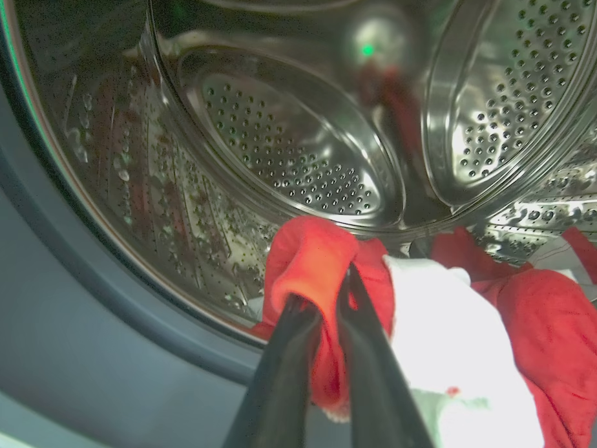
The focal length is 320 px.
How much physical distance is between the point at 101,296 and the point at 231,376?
3.37 inches

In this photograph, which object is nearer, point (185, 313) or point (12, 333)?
point (12, 333)

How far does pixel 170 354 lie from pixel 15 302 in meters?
0.077

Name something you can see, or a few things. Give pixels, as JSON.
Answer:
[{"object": "clothes", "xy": [554, 342]}, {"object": "grey rubber ring", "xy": [12, 284]}, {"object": "drum", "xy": [289, 141]}]

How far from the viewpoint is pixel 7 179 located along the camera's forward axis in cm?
15.3

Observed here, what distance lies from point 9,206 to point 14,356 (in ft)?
0.216

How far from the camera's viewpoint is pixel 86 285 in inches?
6.80

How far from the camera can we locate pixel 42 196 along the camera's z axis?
0.563 feet

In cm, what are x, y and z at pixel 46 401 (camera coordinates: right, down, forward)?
(-10.5, 7.4, 13.2)

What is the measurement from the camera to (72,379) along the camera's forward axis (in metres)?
0.144

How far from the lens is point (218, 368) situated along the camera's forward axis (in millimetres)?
190

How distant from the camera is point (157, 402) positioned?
0.536 feet

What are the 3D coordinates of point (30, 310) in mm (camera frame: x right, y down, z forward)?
(-117, 38, 142)

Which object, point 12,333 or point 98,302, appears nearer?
point 12,333

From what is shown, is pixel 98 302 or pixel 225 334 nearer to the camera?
pixel 98 302

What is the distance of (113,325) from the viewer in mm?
173

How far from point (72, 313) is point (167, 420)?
7.1cm

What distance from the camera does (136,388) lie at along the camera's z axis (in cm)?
16.1
